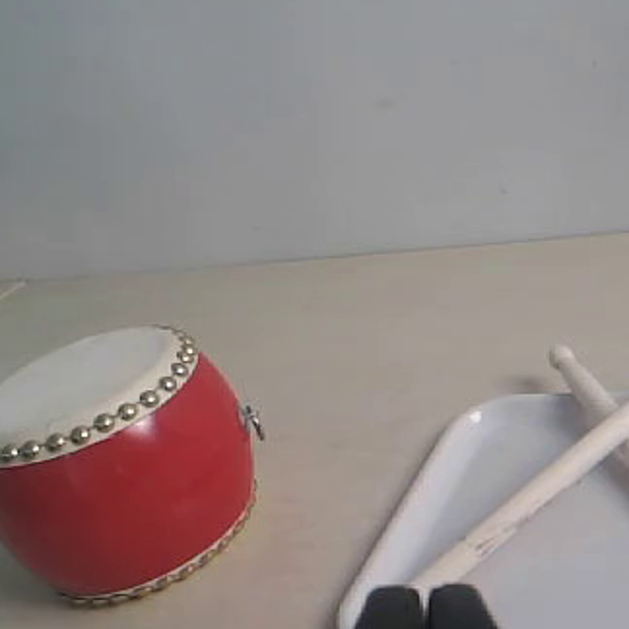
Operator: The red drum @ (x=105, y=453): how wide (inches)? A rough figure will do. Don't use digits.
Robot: Five inches
